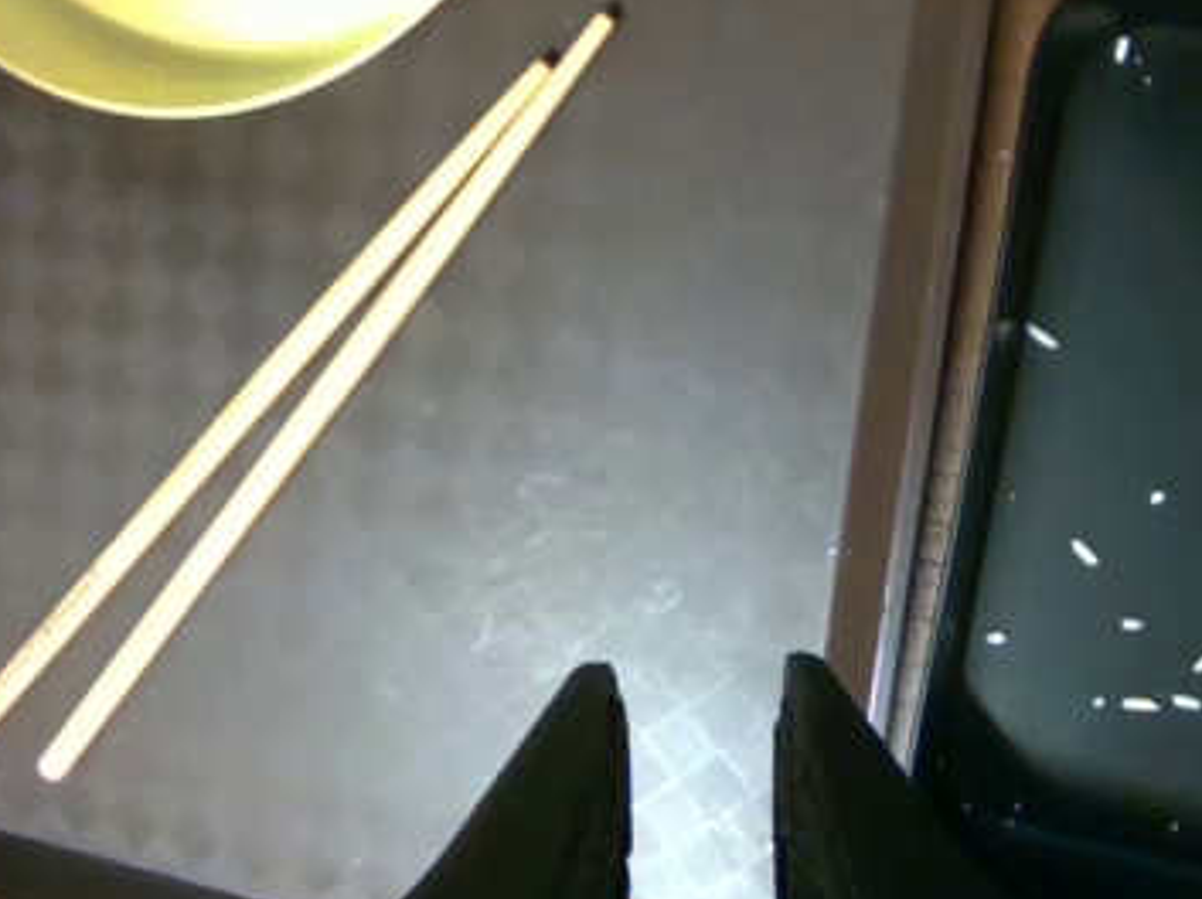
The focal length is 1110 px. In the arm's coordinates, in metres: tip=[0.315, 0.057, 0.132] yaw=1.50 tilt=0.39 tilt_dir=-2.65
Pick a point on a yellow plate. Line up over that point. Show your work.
Yellow plate: at (69, 49)
Where the gripper would land: (826, 451)
Gap right in the image ≈ -0.174 m
Gap up in the image ≈ 0.087 m
Image right, in the arm's axes = (cos(yaw), sin(yaw)) = (cos(1.50), sin(1.50)) = (0.071, 0.997)
Image up, in the arm's axes = (-sin(yaw), cos(yaw)) = (-0.997, 0.071)
Move = gap right × image right + gap up × image up = -0.174 × (0.071, 0.997) + 0.087 × (-0.997, 0.071) = (-0.099, -0.167) m
Goal = tip + move = (0.315, 0.057) + (-0.099, -0.167) = (0.216, -0.110) m
Distance to move = √((-0.099)² + (-0.167)²) = 0.194 m
Lined up before moving (within 0.02 m)? 0.194 ≥ 0.02, so no
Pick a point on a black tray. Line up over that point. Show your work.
Black tray: at (25, 267)
Where the gripper would land: (826, 451)
Gap right in the image ≈ -0.199 m
Gap up in the image ≈ 0.037 m
Image right, in the arm's axes = (cos(yaw), sin(yaw)) = (cos(1.50), sin(1.50)) = (0.071, 0.997)
Image up, in the arm's axes = (-sin(yaw), cos(yaw)) = (-0.997, 0.071)
Move = gap right × image right + gap up × image up = -0.199 × (0.071, 0.997) + 0.037 × (-0.997, 0.071) = (-0.051, -0.196) m
Goal = tip + move = (0.315, 0.057) + (-0.051, -0.196) = (0.264, -0.139) m
Distance to move = √((-0.051)² + (-0.196)²) = 0.203 m
Lined up before moving (within 0.02 m)? 0.203 ≥ 0.02, so no
